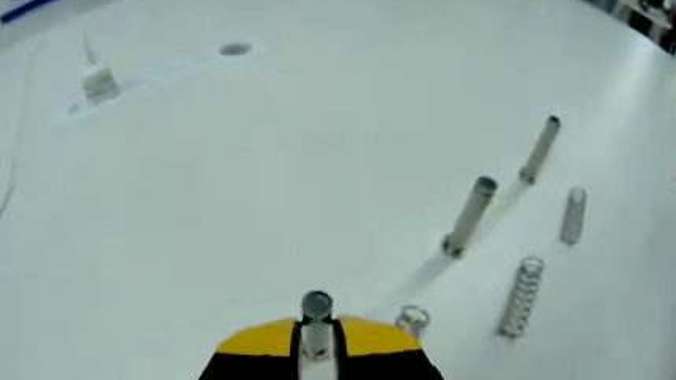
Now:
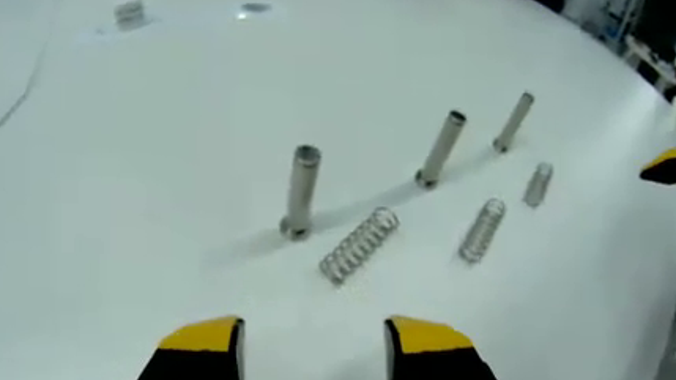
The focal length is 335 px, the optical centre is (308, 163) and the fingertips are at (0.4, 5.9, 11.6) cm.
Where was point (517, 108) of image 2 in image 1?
[543, 134]
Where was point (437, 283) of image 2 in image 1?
[476, 368]
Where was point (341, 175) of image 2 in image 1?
[358, 264]
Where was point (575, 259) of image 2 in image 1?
[620, 293]
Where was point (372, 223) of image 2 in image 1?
[402, 323]
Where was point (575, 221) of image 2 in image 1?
[616, 246]
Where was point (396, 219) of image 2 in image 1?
[427, 315]
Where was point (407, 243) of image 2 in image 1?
[440, 331]
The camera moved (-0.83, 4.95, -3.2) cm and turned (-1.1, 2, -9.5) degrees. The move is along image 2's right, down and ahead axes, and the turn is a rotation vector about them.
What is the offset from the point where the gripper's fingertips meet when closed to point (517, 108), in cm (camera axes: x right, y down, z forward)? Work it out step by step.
In image 1: (543, 134)
Lens distortion: too large to triangulate
Depth ≈ 23.8 cm
Right of the camera ≈ 17.5 cm
Down from the camera ≈ -4.7 cm
From the fingertips = (right, down, depth) - fingertips = (17.5, -4.7, 23.8) - (0.4, 5.9, 11.6) = (17.1, -10.6, 12.2) cm
Between the fingers? no
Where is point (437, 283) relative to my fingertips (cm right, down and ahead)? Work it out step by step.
In image 1: (476, 368)
Lens distortion: too large to triangulate
Depth ≈ 16.9 cm
Right of the camera ≈ 7.2 cm
Down from the camera ≈ 6.7 cm
From the fingertips = (right, down, depth) - fingertips = (7.2, 6.7, 16.9) - (0.4, 5.9, 11.6) = (6.8, 0.8, 5.3) cm
Between the fingers? no
